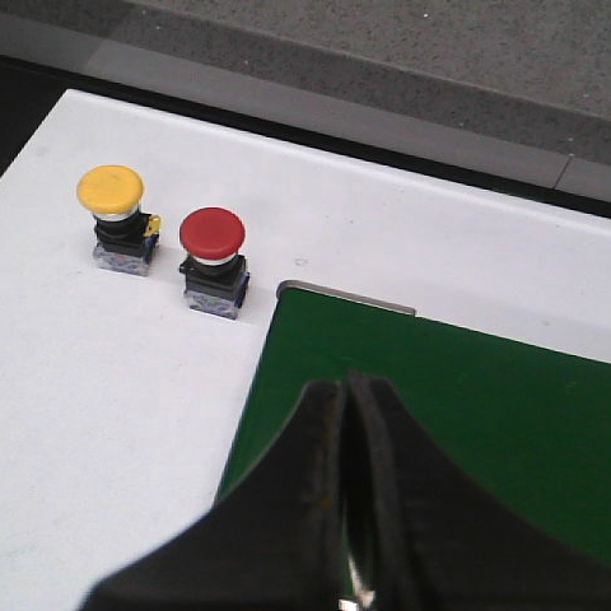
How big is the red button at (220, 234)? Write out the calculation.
Actual size ~ 3.7 cm
Edge pixels: (180, 234), (245, 234)
Size in pixels = 245 - 180 = 65 px
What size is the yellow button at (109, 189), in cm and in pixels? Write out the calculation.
Actual size ~ 3.7 cm
Edge pixels: (78, 189), (143, 189)
Size in pixels = 143 - 78 = 65 px
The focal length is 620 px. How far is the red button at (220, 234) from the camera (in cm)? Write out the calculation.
Depth = focal length * actual size / size in pixels = 620 * 3.7 / 65 = 35.3 cm
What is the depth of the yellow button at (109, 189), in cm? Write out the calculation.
Depth = focal length * actual size / size in pixels = 620 * 3.7 / 65 = 35.3 cm
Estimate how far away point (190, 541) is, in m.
0.066
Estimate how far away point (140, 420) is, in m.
0.375
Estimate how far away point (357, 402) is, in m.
0.106
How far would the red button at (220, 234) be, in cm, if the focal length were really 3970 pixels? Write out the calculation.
Depth = focal length * actual size / size in pixels = 3970 * 3.7 / 65 = 226.0 cm
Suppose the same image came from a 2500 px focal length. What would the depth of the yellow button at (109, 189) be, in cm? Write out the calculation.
Depth = focal length * actual size / size in pixels = 2500 * 3.7 / 65 = 142.3 cm
